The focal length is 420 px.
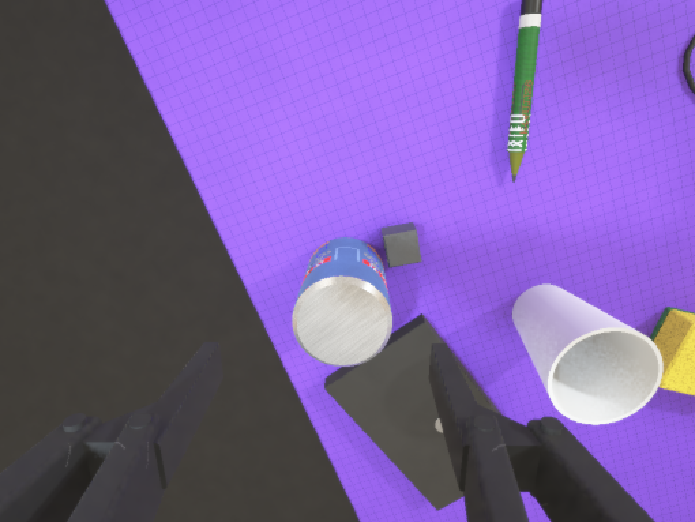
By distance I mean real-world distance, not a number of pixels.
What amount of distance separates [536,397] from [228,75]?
0.44m

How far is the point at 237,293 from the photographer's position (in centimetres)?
120.0

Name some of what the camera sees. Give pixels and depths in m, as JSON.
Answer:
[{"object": "marker", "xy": [523, 78], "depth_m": 0.337}, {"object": "box", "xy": [405, 408], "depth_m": 0.437}, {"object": "cup", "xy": [593, 364], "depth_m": 0.370}, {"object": "can", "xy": [344, 304], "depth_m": 0.302}, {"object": "block", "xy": [401, 244], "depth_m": 0.368}]

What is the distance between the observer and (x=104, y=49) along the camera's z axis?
1004 millimetres

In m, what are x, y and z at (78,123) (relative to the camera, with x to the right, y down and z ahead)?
(-0.666, -0.343, 1.060)

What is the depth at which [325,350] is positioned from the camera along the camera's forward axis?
31.5 cm

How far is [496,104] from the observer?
1.176 ft

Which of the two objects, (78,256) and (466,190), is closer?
(466,190)

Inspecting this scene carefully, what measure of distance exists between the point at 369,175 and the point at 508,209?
132 mm

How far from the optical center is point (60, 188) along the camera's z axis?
1115mm

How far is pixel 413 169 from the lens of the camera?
0.38 m

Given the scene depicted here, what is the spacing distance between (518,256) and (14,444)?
1.70 metres

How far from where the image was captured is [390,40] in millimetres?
345

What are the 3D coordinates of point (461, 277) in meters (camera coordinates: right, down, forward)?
(0.112, 0.016, 0.410)

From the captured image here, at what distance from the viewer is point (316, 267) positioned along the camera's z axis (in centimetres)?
33.6

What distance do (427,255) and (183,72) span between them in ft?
0.88
